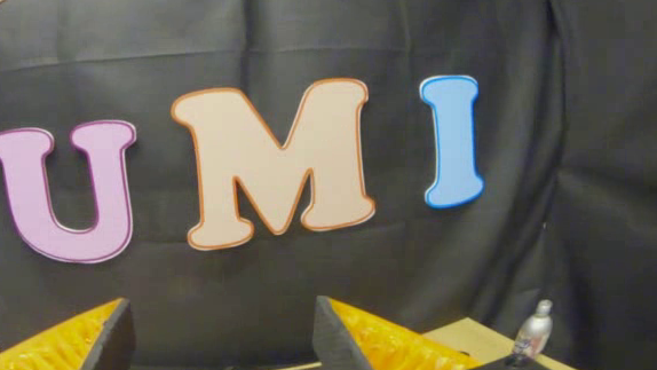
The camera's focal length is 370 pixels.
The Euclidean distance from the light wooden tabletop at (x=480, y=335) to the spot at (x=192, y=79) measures 34.7 inches.
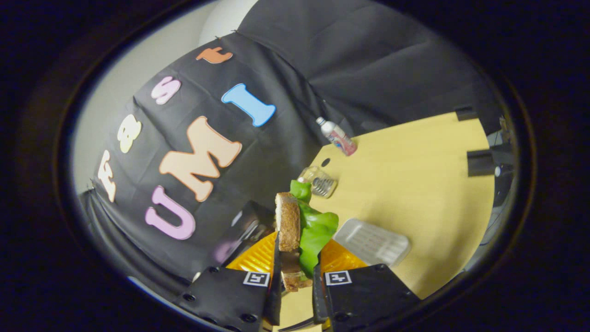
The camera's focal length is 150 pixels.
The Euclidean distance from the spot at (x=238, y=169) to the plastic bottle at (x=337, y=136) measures 18.2 inches.
